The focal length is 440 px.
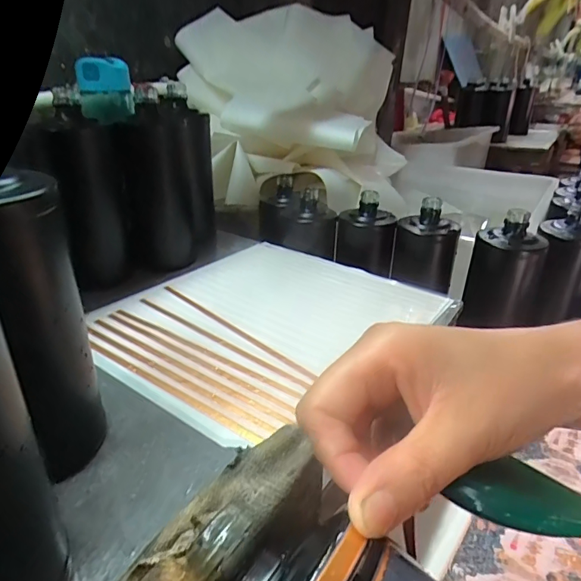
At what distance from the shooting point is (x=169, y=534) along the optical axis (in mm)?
173

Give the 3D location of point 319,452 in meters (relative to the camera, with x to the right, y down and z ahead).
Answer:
(0.011, 0.060, 0.165)

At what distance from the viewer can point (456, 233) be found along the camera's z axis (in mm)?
556

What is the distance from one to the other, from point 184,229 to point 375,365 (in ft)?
1.447

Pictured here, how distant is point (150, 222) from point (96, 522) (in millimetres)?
347

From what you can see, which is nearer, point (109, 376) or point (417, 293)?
point (109, 376)

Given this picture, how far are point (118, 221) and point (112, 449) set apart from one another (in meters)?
0.280

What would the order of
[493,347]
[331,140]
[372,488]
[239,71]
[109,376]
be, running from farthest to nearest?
[239,71] > [331,140] > [109,376] > [493,347] > [372,488]

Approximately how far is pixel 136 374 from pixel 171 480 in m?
0.114

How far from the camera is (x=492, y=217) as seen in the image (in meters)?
1.154

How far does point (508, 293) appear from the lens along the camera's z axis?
55.0 cm

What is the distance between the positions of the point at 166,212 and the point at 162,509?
0.358 m

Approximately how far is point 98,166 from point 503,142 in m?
1.716

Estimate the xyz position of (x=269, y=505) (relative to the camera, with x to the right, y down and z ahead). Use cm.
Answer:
(-0.8, 8.3, 17.2)

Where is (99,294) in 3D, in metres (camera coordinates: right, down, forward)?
(-0.216, 0.004, 0.501)

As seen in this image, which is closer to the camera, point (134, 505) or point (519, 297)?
point (134, 505)

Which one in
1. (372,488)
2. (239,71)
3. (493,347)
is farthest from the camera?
(239,71)

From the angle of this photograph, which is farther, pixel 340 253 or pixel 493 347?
pixel 340 253

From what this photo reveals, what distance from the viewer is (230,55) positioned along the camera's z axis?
40.94 inches

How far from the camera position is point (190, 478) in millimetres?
274

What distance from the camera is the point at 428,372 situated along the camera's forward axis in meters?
0.168

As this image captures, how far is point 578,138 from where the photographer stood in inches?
69.99

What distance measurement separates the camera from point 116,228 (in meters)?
0.494
